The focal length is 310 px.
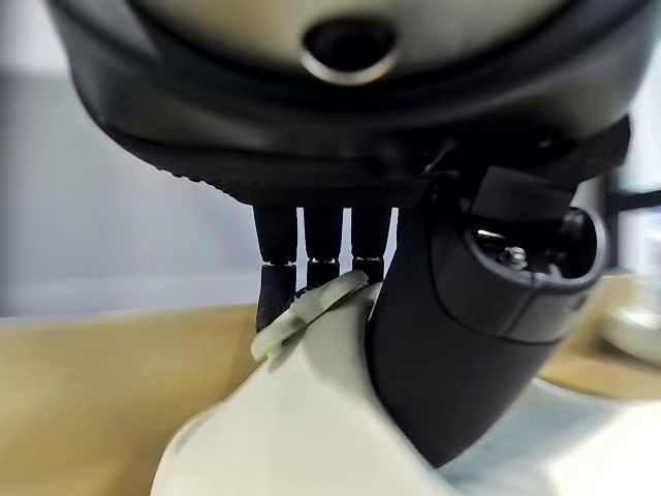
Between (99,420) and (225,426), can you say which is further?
(99,420)

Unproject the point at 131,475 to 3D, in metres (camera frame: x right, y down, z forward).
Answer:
(-0.095, 0.095, 0.137)

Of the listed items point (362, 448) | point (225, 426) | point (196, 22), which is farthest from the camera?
point (225, 426)

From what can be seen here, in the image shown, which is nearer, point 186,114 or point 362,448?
point 186,114

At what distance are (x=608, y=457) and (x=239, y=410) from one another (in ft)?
0.54

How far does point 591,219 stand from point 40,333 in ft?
0.65

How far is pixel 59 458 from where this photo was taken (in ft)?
0.43

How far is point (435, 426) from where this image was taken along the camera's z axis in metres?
0.08

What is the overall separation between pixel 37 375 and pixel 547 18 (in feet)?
0.66

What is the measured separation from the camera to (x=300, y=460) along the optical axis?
8.7 centimetres

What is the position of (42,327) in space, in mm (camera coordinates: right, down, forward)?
(-131, 29, 133)

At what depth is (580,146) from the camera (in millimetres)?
52

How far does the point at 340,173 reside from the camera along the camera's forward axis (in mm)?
65

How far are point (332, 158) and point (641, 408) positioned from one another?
236 mm

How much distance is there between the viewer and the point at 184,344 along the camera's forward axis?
157mm

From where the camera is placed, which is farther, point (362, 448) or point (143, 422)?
point (143, 422)

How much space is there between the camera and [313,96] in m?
0.05

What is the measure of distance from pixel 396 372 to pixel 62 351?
0.490 ft

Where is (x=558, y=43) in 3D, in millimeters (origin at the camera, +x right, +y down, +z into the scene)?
(27, -27, 40)

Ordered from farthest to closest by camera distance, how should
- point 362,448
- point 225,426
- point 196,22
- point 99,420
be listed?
1. point 99,420
2. point 225,426
3. point 362,448
4. point 196,22

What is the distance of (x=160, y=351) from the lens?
0.15m

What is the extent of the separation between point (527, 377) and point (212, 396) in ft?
0.49

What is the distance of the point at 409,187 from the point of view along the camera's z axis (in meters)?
0.07
